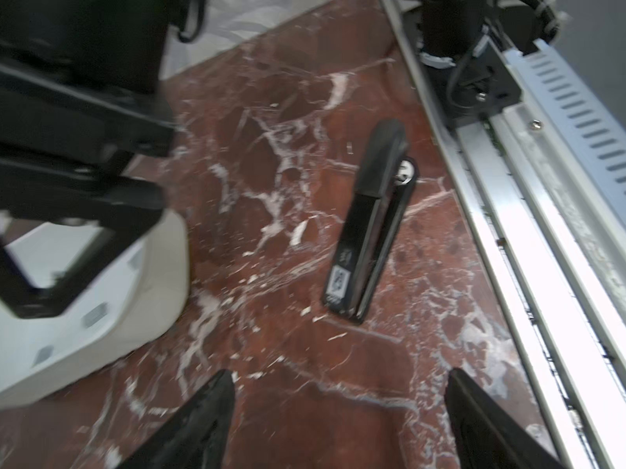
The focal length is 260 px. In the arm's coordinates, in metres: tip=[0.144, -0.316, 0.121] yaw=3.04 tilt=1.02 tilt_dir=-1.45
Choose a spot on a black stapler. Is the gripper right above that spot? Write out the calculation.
Black stapler: pixel (387, 171)
Spot straight below the gripper: (391, 388)
Offset right in the picture: about 0.020 m
Offset up in the picture: about 0.131 m
Picture right, in the arm's axes = (cos(yaw), sin(yaw)) = (cos(3.04), sin(3.04)) = (-0.995, 0.101)
Picture up, in the arm's axes = (-sin(yaw), cos(yaw)) = (-0.101, -0.995)
Move = offset right * picture right + offset up * picture up = 0.020 * (-0.995, 0.101) + 0.131 * (-0.101, -0.995) = (-0.033, -0.128) m
Goal = tip + move = (0.144, -0.316) + (-0.033, -0.128) = (0.111, -0.444) m
Length of the move = sqrt((-0.033)^2 + (-0.128)^2) = 0.132 m
Lined up (within 0.02 m)? 0.132 >= 0.02, so no
